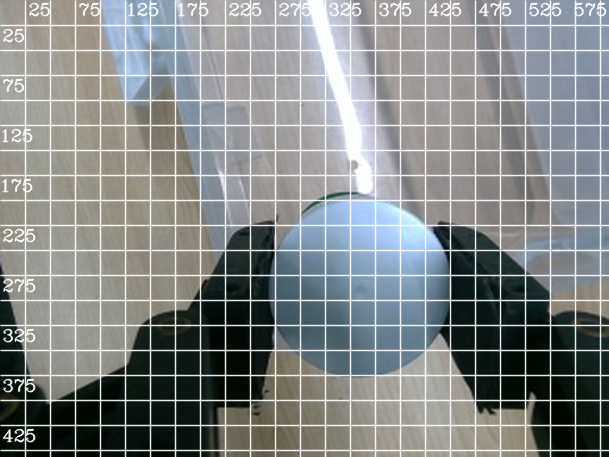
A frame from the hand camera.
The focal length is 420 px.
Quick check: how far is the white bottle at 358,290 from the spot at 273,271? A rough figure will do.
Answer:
The distance separating the white bottle at 358,290 and the spot at 273,271 is roughly 2 cm.
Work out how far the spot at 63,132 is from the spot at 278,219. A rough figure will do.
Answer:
In the real scene, the spot at 63,132 and the spot at 278,219 are separated by 14 cm, point to point.
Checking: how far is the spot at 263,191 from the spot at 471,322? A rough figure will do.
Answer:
The actual distance between the spot at 263,191 and the spot at 471,322 is close to 19 cm.
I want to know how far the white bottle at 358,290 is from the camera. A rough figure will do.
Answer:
Relative to the camera, the white bottle at 358,290 sits at a depth of 9 cm.
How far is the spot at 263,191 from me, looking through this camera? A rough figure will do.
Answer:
The camera sees the spot at 263,191 at a depth of 25 cm.
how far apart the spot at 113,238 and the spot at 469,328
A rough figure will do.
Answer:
Going straight from the spot at 113,238 to the spot at 469,328 covers 23 cm.
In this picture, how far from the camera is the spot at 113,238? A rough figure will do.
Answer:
In camera coordinates, the spot at 113,238 has a depth of 25 cm.
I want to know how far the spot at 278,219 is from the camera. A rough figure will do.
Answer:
The estimated depth of the spot at 278,219 from the camera is 25 cm.
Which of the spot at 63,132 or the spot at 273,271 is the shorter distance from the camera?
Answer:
Of the spot at 273,271 and the spot at 63,132, the one nearer the lens is the spot at 273,271.
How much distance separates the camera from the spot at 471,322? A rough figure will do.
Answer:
The spot at 471,322 sits 8 cm from the camera.
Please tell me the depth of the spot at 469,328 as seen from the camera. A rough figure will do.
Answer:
In camera coordinates, the spot at 469,328 has a depth of 8 cm.
